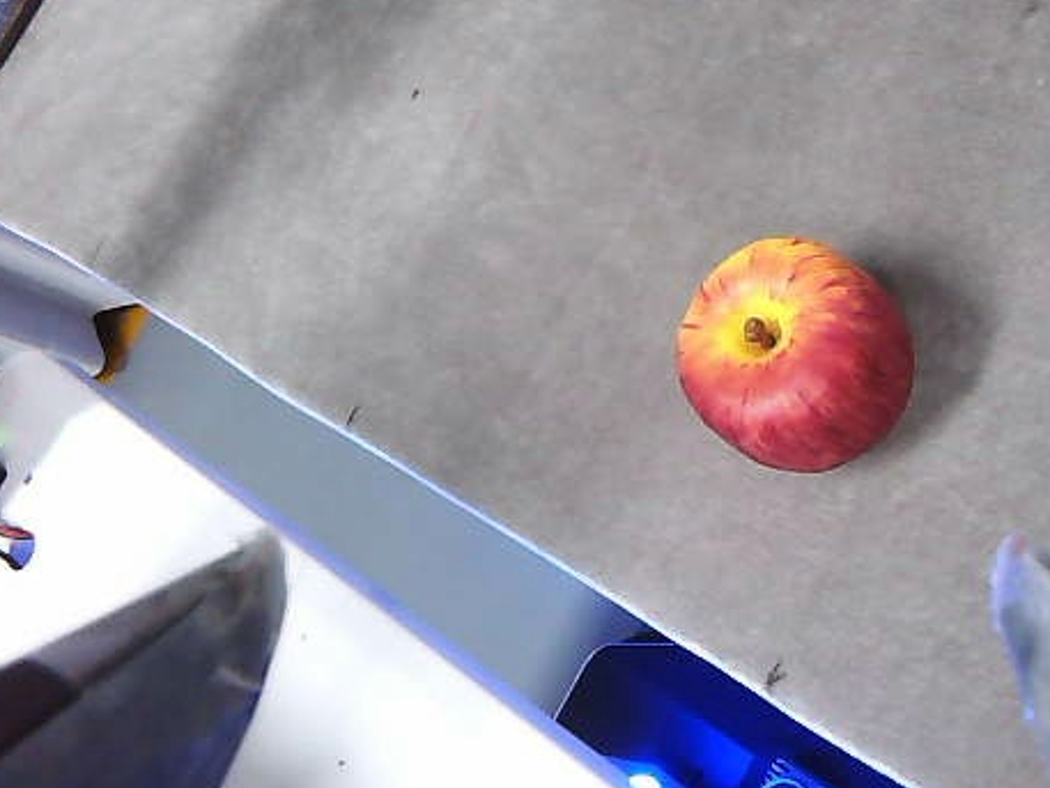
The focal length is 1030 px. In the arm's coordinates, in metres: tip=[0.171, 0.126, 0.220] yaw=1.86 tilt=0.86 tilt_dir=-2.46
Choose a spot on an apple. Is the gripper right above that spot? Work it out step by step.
Apple: at (796, 354)
Going straight down, the gripper lands at: (922, 711)
Offset right in the picture ≈ -0.016 m
Offset up in the picture ≈ 0.092 m
Picture right, in the arm's axes = (cos(yaw), sin(yaw)) = (cos(1.86), sin(1.86)) = (-0.285, 0.958)
Picture up, in the arm's axes = (-sin(yaw), cos(yaw)) = (-0.958, -0.285)
Move = offset right × picture right + offset up × picture up = -0.016 × (-0.285, 0.958) + 0.092 × (-0.958, -0.285) = (-0.084, -0.042) m
Goal = tip + move = (0.171, 0.126) + (-0.084, -0.042) = (0.087, 0.084) m
Length of the move = √((-0.084)² + (-0.042)²) = 0.094 m
Lined up (within 0.02 m)? 0.094 ≥ 0.02, so no
